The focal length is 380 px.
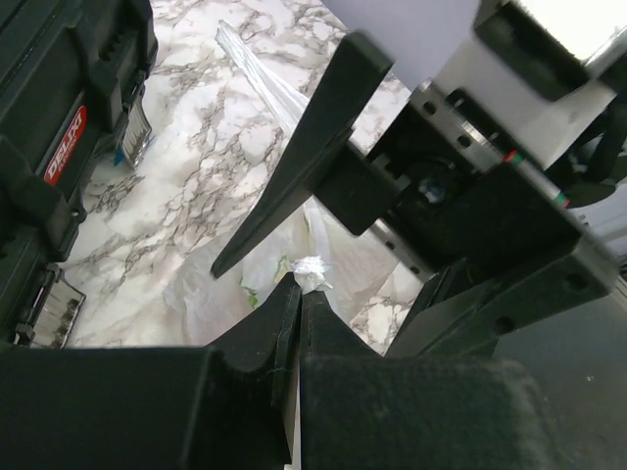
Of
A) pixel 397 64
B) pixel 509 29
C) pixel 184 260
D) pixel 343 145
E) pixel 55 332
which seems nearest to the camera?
pixel 509 29

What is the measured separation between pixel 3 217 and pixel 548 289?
0.299m

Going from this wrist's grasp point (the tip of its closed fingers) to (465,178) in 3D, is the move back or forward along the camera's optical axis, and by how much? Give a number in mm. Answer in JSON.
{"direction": "forward", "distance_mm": 23}

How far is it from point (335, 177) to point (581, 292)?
120 millimetres

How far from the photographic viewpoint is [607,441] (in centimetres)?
63.5

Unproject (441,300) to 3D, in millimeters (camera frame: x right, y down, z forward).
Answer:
(66, 32, 203)

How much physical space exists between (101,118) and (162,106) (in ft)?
0.650

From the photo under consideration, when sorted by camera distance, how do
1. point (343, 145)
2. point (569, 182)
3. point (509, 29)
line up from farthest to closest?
1. point (569, 182)
2. point (343, 145)
3. point (509, 29)

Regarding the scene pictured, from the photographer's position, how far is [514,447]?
1.15 inches

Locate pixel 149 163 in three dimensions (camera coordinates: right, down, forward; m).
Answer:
(-0.205, -0.094, 0.470)

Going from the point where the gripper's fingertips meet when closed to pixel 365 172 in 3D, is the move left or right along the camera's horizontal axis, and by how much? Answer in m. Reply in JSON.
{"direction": "right", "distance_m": 0.031}

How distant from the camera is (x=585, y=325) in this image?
0.735m

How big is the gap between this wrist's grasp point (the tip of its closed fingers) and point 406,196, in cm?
8.0

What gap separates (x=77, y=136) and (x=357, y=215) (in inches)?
9.70

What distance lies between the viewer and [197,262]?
0.425 m

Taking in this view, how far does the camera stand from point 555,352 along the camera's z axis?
0.666 m

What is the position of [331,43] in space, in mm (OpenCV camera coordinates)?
(30, -379, 738)

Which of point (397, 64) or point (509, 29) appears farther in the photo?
point (397, 64)

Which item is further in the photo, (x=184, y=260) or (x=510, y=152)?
(x=184, y=260)

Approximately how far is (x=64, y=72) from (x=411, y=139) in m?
0.249

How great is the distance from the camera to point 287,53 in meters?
0.667

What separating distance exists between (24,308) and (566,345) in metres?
0.795

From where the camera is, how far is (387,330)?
1.737ft

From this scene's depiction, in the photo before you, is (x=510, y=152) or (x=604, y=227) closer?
(x=510, y=152)

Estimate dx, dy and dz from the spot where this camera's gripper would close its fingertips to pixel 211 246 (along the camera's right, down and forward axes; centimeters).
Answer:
(-11.6, -1.1, 29.9)

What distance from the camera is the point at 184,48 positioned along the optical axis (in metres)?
0.567

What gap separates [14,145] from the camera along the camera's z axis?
0.229 meters
